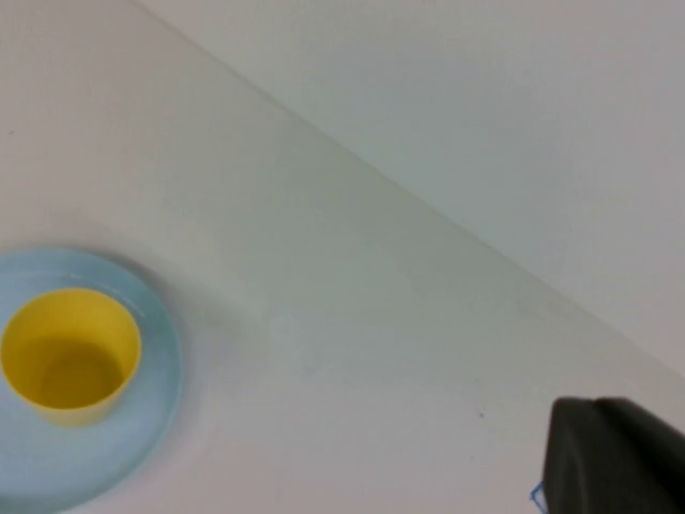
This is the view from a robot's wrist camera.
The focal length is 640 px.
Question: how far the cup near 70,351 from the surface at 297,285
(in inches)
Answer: Close to 7.0 inches.

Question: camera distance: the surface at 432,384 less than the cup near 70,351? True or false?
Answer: false

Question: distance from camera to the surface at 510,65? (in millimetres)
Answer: About 486 millimetres.

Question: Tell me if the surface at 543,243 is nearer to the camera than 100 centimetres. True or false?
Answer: true

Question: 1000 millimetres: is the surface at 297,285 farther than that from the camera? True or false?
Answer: false

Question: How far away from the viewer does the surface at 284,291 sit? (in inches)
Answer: The depth is 20.7 inches.

